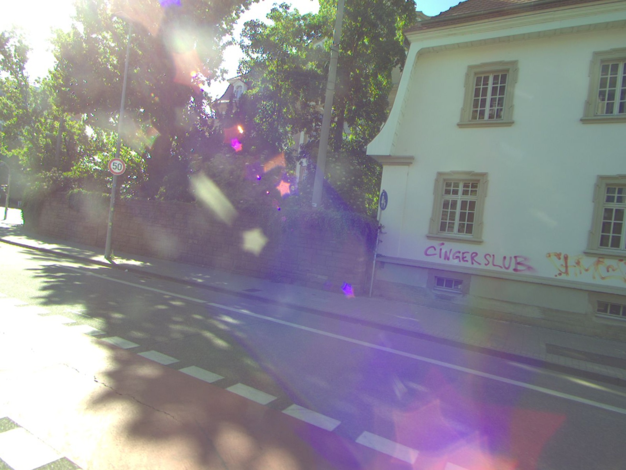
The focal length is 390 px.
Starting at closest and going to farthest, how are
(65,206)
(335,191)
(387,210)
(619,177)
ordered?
(619,177) < (387,210) < (335,191) < (65,206)

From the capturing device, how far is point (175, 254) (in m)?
15.6

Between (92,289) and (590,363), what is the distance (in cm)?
997

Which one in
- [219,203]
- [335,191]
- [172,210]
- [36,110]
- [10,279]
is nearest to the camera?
[10,279]

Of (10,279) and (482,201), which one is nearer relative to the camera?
(10,279)

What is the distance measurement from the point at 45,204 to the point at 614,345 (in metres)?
25.4

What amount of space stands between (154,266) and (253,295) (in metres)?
5.56

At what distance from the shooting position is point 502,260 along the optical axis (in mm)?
10902

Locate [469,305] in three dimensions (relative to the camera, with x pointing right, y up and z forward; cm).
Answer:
(442, -193, 1106)

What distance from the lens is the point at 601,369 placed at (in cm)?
686

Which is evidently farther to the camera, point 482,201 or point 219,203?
point 219,203

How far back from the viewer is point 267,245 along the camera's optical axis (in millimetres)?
13370

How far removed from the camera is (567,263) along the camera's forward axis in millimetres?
10203

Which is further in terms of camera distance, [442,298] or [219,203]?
[219,203]

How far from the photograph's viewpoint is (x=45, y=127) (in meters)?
30.4

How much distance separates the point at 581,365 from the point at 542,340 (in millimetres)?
1696

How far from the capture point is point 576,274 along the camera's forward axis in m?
10.1

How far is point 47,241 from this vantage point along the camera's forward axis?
728 inches

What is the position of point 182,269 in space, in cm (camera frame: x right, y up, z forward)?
(-465, -120, 1359)

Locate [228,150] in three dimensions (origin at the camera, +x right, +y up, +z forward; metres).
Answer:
(-3.75, 3.59, 17.13)

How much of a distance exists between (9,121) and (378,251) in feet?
113

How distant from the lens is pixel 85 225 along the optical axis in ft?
61.2

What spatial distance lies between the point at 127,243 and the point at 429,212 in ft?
42.5
